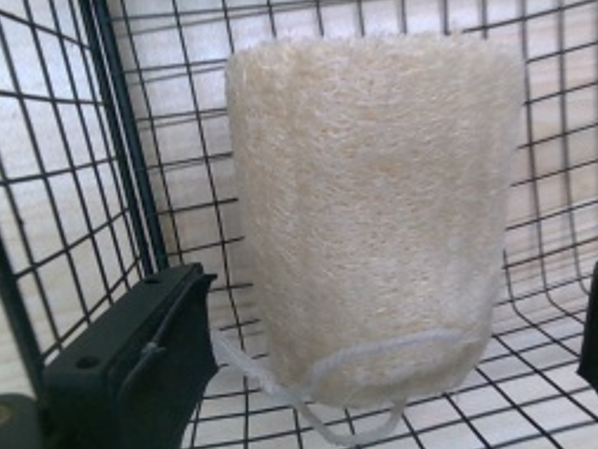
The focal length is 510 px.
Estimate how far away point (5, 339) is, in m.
0.152
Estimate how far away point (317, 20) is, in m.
0.148
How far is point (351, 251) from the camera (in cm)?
10.2
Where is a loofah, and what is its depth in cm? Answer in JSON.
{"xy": [374, 121], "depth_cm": 9.4}
